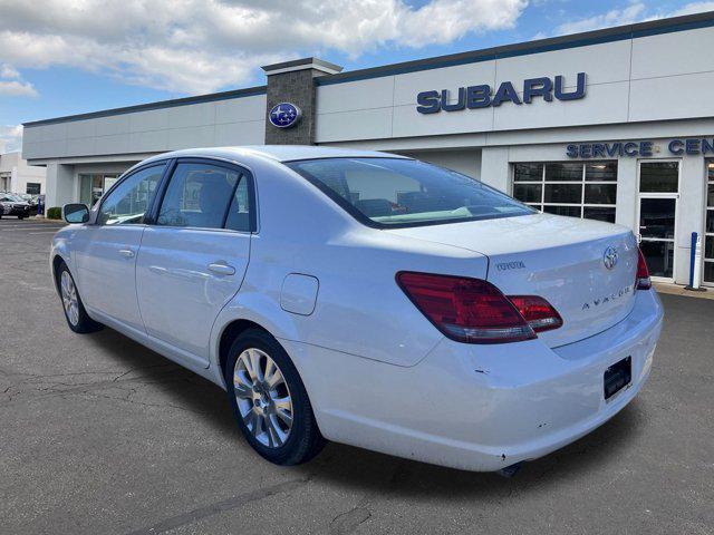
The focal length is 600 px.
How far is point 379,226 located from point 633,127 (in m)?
11.8

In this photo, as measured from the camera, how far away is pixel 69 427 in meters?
3.45

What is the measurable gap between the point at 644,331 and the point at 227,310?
2.06m

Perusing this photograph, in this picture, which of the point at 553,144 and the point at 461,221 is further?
the point at 553,144

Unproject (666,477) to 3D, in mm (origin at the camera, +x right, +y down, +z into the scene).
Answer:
(1477, 1003, 2867)

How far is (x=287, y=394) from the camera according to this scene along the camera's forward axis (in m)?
2.90

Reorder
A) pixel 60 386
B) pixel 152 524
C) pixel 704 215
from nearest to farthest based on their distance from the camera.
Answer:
pixel 152 524, pixel 60 386, pixel 704 215

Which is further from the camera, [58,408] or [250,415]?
[58,408]

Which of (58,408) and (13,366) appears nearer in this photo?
(58,408)

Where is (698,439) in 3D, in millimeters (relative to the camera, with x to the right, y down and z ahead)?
(1919, 968, 3373)

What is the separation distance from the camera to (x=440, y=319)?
89.7 inches

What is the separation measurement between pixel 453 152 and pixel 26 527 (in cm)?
1539

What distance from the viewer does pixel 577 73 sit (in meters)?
13.3

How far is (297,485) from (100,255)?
269 cm

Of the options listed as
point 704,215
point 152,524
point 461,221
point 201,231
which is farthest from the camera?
point 704,215

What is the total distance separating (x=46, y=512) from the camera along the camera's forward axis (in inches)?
100

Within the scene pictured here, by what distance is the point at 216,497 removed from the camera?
2.67m

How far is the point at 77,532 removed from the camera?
239 centimetres

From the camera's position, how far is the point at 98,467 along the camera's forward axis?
9.70 ft

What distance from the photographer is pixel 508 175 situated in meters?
14.8

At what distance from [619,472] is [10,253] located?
1446cm

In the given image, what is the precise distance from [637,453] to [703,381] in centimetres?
193

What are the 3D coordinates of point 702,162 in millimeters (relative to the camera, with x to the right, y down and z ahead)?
(6823, -2083, 11875)
